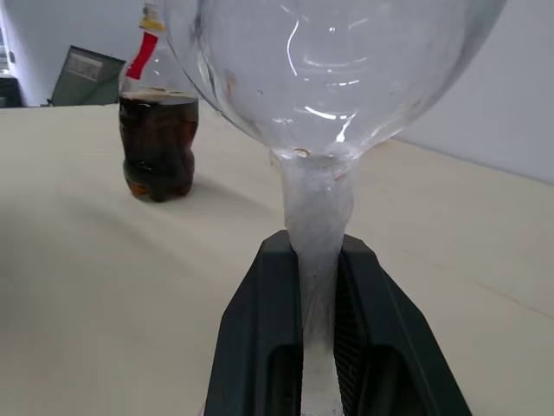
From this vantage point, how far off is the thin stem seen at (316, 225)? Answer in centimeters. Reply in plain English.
The camera is separated from the thin stem seen at (316, 225) by 7 cm.
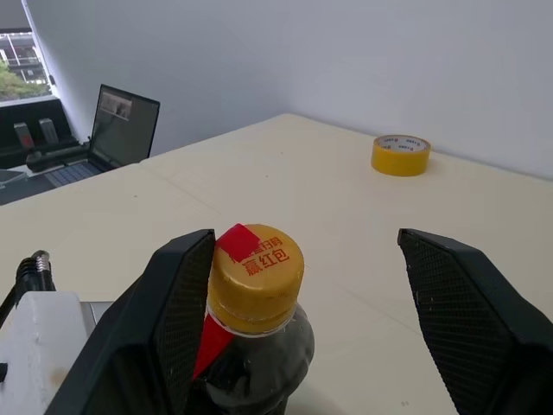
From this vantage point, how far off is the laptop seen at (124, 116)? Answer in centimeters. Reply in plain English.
The camera is separated from the laptop seen at (124, 116) by 91 cm.
